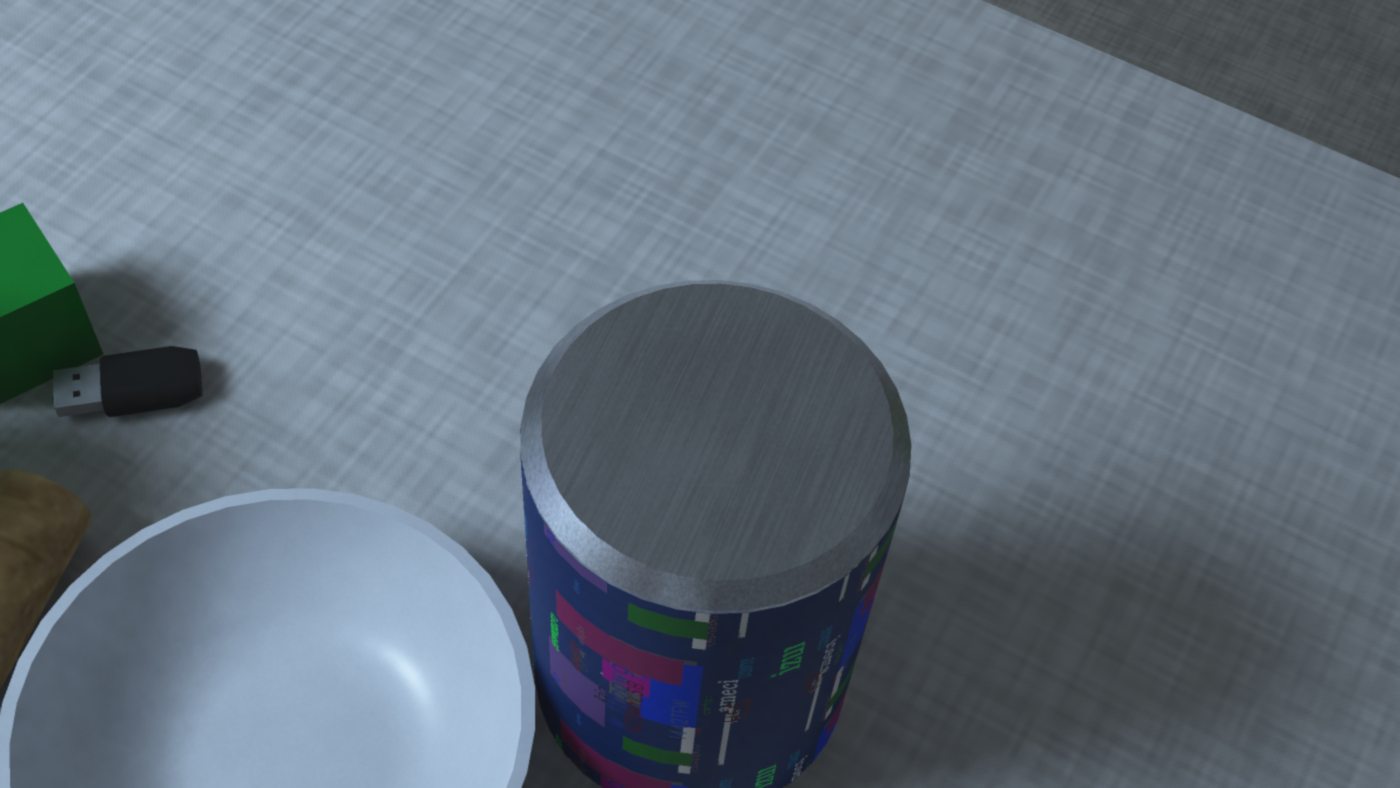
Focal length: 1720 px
**Question:** Estimate how far from the lens the can at pixel column 705, row 532 is. Measure in inches.
**Answer:** 12.2 inches

**Question:** How far does the plug at pixel column 130, row 383 lie from the point of view of this shot? Measure in inches.
**Answer:** 17.3 inches

**Question:** Depth of the spot at column 1374, row 185 from the viewer? Measure in inches.
**Answer:** 20.2 inches

**Question:** Is the spot at column 1169, row 163 less than 40 inches out from the lens?
**Answer:** yep

**Question:** How much more remote from the camera is the spot at column 266, row 114 than the spot at column 1362, row 689? Measure in inches.
**Answer:** 3.4 inches

**Question:** Need depth of the spot at column 146, row 402 from the camera. Measure in inches.
**Answer:** 17.3 inches

**Question:** Not the pixel distance, the real one: how far is the plug at pixel column 130, row 383 from the spot at column 336, row 285? Measure in inches.
**Answer:** 2.4 inches

